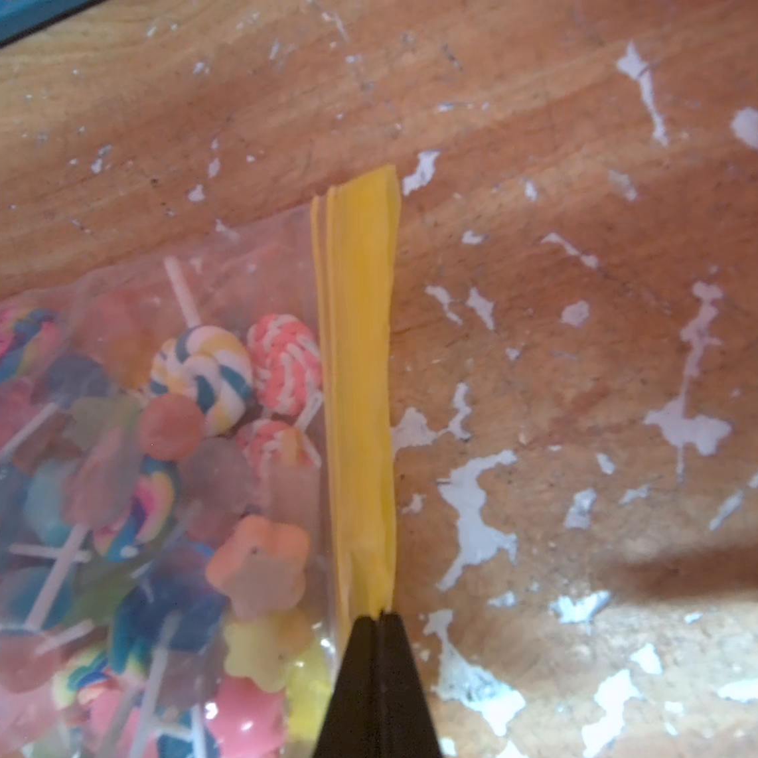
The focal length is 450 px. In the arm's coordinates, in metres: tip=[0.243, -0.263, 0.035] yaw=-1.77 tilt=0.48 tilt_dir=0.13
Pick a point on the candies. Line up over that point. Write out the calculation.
Candies: at (202, 376)
Spot straight below the gripper: (380, 606)
Offset right in the picture: about -0.046 m
Offset up in the picture: about 0.053 m
Picture right, in the arm's axes = (cos(yaw), sin(yaw)) = (cos(-1.77), sin(-1.77)) = (-0.198, -0.980)
Picture up, in the arm's axes = (-sin(yaw), cos(yaw)) = (0.980, -0.198)
Move = offset right * picture right + offset up * picture up = -0.046 * (-0.198, -0.980) + 0.053 * (0.980, -0.198) = (0.061, 0.035) m
Target = tip + move = (0.243, -0.263) + (0.061, 0.035) = (0.304, -0.228) m
Length of the move = sqrt(0.061^2 + 0.035^2) = 0.070 m
Lined up already (within 0.02 m)? 0.070 >= 0.02, so no
